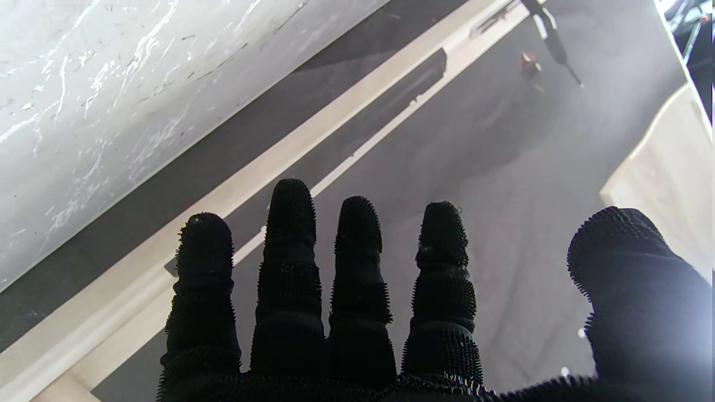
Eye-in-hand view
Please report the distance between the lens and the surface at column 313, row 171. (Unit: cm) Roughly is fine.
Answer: In this image, the depth of the surface at column 313, row 171 is roughly 47 cm.
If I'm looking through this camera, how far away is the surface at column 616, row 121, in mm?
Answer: The camera is separated from the surface at column 616, row 121 by 716 mm.
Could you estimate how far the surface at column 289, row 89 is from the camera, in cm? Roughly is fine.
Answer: The camera sees the surface at column 289, row 89 at a depth of 47 cm.
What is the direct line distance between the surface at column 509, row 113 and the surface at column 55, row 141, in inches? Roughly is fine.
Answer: In the real scene, the surface at column 509, row 113 and the surface at column 55, row 141 are separated by 27 in, point to point.
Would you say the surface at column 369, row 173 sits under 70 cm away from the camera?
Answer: yes
